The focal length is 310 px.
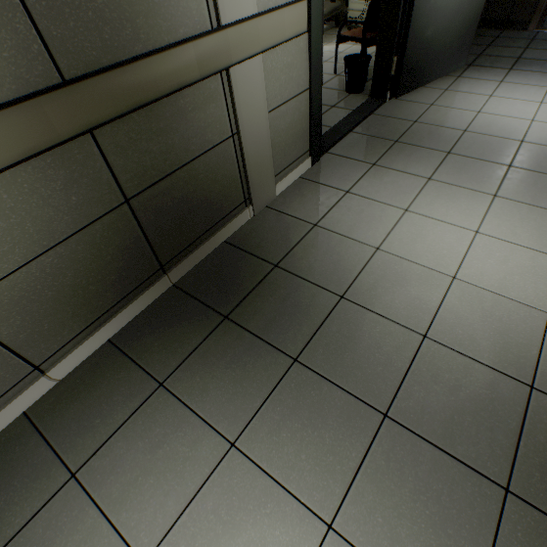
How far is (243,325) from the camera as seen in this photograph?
1.82 m

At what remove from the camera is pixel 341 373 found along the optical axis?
1.56 metres

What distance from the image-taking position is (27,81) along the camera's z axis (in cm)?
116

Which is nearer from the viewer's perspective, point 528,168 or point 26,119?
point 26,119

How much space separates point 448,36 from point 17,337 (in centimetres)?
499

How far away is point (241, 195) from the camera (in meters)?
2.33

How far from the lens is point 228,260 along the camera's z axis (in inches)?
86.6

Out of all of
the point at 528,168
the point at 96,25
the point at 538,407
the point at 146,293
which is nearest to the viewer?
the point at 96,25

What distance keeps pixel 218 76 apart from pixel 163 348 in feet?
5.08

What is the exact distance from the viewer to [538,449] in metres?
1.25

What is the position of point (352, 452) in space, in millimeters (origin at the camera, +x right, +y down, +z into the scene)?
(343, 775, 1316)

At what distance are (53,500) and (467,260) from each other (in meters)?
2.50

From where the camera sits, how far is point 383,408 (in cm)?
143

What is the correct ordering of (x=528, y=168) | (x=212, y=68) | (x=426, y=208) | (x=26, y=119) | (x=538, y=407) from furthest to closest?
(x=528, y=168) > (x=426, y=208) > (x=212, y=68) > (x=538, y=407) > (x=26, y=119)

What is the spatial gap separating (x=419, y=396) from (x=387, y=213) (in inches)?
55.4

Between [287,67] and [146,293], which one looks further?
[287,67]

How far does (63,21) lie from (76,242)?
845 millimetres

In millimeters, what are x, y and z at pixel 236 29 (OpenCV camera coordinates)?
(-193, -1278, 1701)

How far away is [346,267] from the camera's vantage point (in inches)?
80.6

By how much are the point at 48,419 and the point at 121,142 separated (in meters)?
1.40

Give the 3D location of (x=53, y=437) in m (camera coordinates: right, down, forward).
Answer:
(-1.05, 0.79, 1.49)

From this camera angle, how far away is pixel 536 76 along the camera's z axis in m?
3.89

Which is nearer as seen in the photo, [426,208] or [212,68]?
[212,68]
